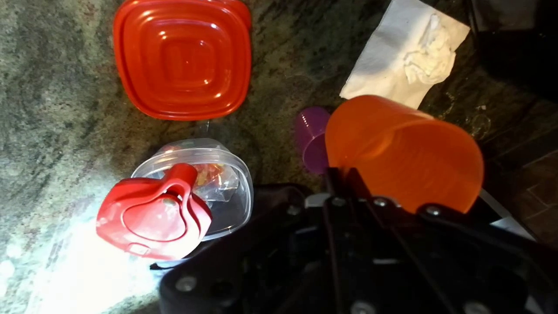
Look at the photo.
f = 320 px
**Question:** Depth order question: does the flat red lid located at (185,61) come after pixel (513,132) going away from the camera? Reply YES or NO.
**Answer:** NO

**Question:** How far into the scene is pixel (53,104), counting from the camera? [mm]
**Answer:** approximately 398 millimetres

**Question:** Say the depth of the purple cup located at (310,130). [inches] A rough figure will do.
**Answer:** approximately 17 inches

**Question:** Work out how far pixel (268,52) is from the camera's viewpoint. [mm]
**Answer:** approximately 422 millimetres

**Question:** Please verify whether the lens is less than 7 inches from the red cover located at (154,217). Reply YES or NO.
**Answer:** NO

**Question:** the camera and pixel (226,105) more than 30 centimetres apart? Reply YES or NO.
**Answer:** YES

